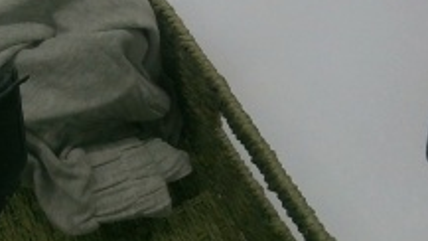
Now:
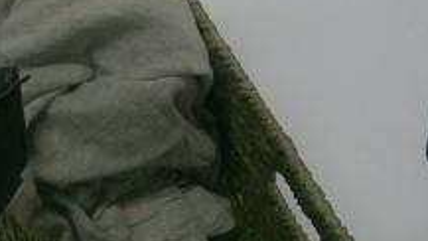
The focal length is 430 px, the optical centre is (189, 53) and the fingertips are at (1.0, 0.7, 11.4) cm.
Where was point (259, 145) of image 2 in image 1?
[201, 89]
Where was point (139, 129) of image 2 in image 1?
[93, 74]
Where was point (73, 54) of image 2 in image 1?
[36, 15]
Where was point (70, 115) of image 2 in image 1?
[33, 63]
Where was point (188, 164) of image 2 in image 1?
[145, 116]
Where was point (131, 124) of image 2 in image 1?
[86, 70]
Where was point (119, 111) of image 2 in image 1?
[74, 58]
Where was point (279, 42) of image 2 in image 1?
[235, 20]
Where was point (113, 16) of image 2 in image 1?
out of view
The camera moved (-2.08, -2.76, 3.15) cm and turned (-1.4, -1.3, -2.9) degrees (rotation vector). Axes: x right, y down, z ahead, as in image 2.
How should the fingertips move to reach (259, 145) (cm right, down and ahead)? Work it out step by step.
Same point in image 1: (201, 89)
Lens distortion: small
Corrected for the turn = (201, 89) rotated by (1.4, 1.3, 2.9) degrees = (209, 79)
Parallax in y = 79 − 145 = -66 px
Pixels from centre = 79 − 53 = 26 px
Depth = (focal length × move down − pixels from centre × move ahead) ÷ parallax = (430 × (-2.76) − 26 × 3.15) ÷ (-66) = (-1186.8 − 81.9) ÷ (-66) = -1268.7 ÷ (-66) = 19.2 cm
Right of the camera = (x − centre x) × depth ÷ focal length = (259 − 189) × 19.2 ÷ 430 = 3.1 cm
Down from the camera = (y − centre y) × depth ÷ focal length = (145 − 53) × 19.2 ÷ 430 = 4.1 cm
From the fingertips = (right, down, depth) − fingertips = (3.1, 4.1, 19.2) − (1.0, 0.7, 11.4) = (2.1, 3.4, 7.8) cm
Is that point where the fingertips would close? no
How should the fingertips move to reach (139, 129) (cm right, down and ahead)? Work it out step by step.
Same point in image 1: (93, 74)
Lens distortion: small
Corrected for the turn = (93, 74) rotated by (1.4, 1.3, 2.9) degrees = (103, 59)
Parallax in y = 59 − 129 = -70 px
Pixels from centre = 59 − 53 = 6 px
Depth = (focal length × move down − pixels from centre × move ahead) ÷ parallax = (430 × (-2.76) − 6 × 3.15) ÷ (-70) = (-1186.8 − 18.9) ÷ (-70) = -1205.7 ÷ (-70) = 17.2 cm
Right of the camera = (x − centre x) × depth ÷ focal length = (139 − 189) × 17.2 ÷ 430 = -2.0 cm
Down from the camera = (y − centre y) × depth ÷ focal length = (129 − 53) × 17.2 ÷ 430 = 3.0 cm
From the fingertips = (right, down, depth) − fingertips = (-2.0, 3.0, 17.2) − (1.0, 0.7, 11.4) = (-3.0, 2.3, 5.8) cm
Is that point where the fingertips would close? no
